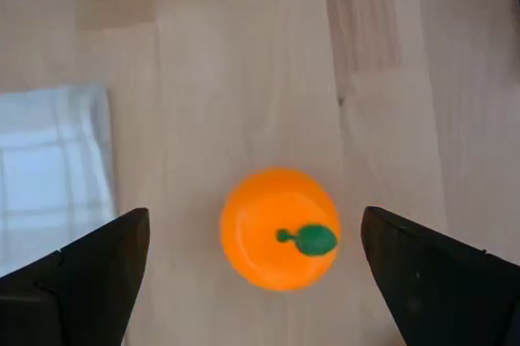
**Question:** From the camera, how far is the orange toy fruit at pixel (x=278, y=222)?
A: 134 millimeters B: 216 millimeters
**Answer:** A: 134 millimeters

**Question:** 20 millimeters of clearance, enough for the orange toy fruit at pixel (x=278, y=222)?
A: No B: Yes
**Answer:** A: No

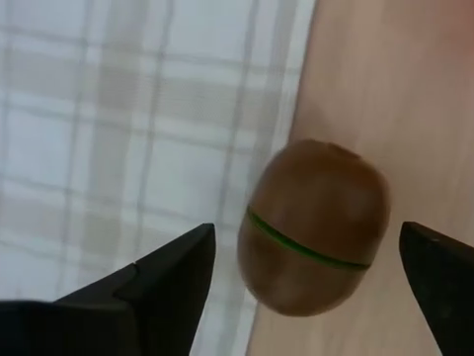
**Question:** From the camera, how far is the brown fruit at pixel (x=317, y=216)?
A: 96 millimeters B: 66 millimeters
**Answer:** A: 96 millimeters

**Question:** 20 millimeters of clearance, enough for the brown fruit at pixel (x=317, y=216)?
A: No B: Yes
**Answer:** A: No

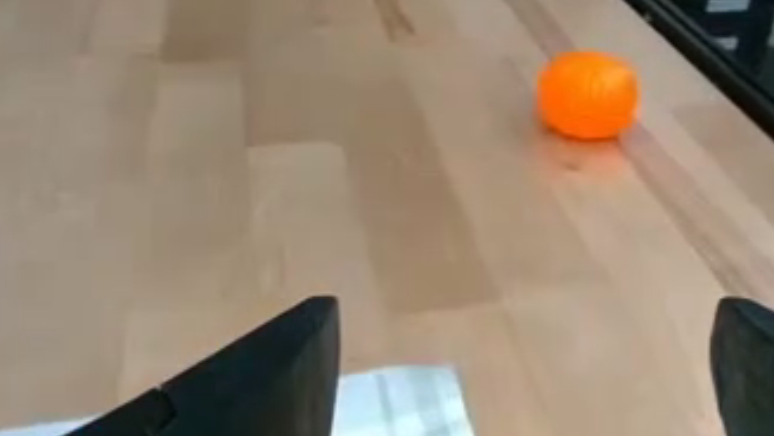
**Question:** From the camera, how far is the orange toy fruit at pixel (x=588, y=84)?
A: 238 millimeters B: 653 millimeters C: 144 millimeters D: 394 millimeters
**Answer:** D: 394 millimeters

